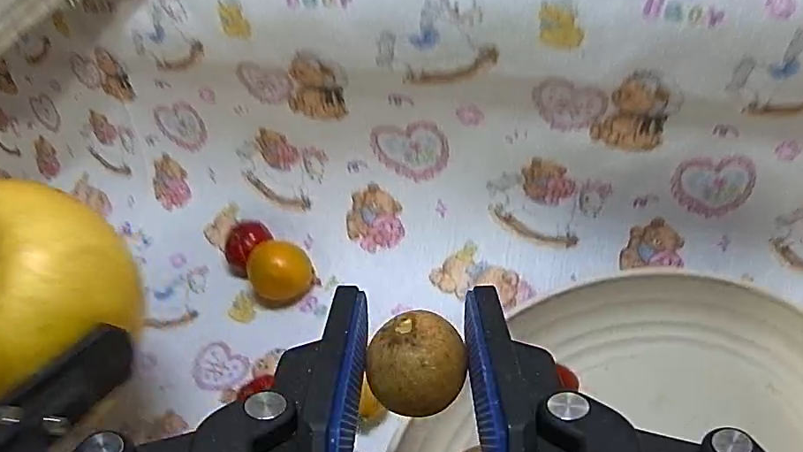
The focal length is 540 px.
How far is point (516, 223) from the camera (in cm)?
24.3
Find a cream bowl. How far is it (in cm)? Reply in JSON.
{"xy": [724, 325], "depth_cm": 18.9}
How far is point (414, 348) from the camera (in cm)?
11.6
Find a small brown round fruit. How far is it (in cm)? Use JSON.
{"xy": [415, 363], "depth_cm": 11.5}
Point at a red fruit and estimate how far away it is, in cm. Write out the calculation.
Pixel: (243, 241)
Endpoints: (230, 266), (259, 221)
Apparent size = √((259 - 230)² + (266 - 221)²) = 54 px
Actual size ≈ 2.7 cm
Depth = focal length × actual size / apparent size = 540 × 2.7 / 54 = 27.0 cm
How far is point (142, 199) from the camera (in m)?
0.310
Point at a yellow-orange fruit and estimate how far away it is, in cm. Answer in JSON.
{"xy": [278, 270], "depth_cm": 23.9}
